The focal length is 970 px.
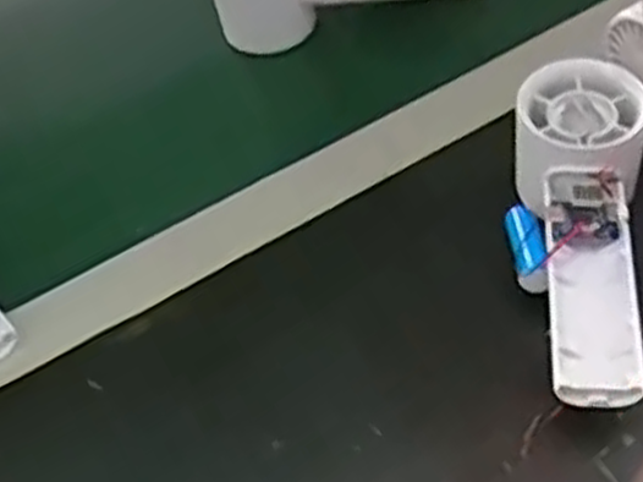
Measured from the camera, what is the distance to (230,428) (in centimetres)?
40.1

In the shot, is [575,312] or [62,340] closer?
[575,312]

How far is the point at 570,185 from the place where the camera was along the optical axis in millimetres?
410

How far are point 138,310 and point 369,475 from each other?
13.6cm

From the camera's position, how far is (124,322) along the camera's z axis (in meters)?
0.44

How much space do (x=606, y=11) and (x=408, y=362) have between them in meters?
0.20

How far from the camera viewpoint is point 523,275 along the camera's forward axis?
40.0 centimetres

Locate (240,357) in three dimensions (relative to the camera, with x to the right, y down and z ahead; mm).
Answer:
(-35, 50, 420)

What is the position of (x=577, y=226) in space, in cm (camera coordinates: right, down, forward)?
(10.7, -0.6, 39.8)

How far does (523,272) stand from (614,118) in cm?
8.2

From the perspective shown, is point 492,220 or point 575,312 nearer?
point 575,312

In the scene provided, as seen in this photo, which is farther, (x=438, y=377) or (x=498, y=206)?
(x=498, y=206)

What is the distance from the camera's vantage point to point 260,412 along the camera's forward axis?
404 millimetres

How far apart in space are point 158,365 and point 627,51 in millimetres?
270

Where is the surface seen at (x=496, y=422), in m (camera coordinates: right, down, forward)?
(0.070, 0.073, 0.385)

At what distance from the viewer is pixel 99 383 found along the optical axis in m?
0.42

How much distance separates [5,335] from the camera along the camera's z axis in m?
0.44

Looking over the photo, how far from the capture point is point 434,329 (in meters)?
0.41

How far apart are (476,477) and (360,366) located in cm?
6.9

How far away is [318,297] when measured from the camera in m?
0.43

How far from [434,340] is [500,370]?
0.101 feet
